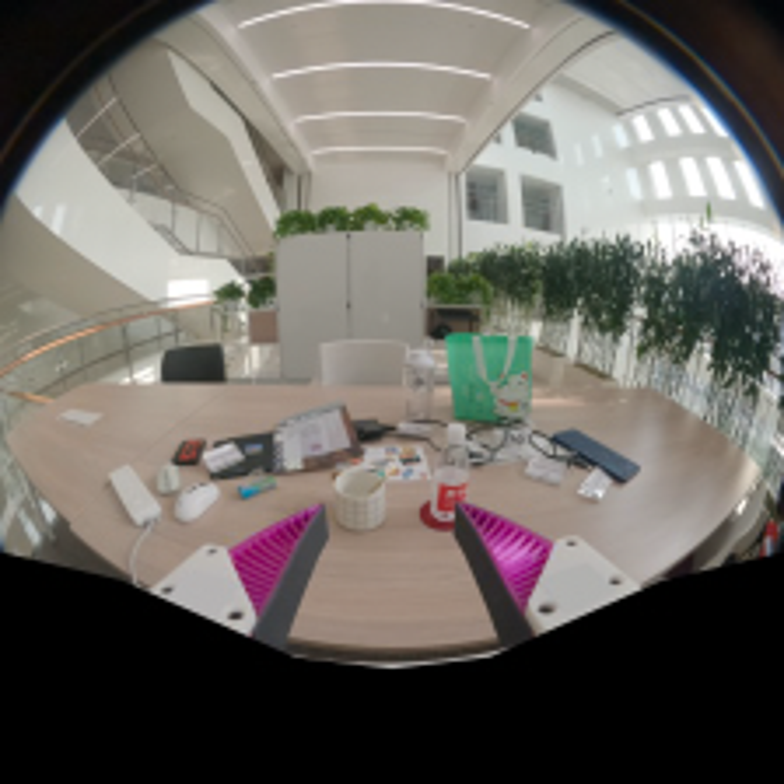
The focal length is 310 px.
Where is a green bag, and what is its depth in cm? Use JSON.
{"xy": [488, 372], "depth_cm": 84.4}
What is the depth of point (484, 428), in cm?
83.8
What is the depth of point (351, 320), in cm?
311.2
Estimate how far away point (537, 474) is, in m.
0.609
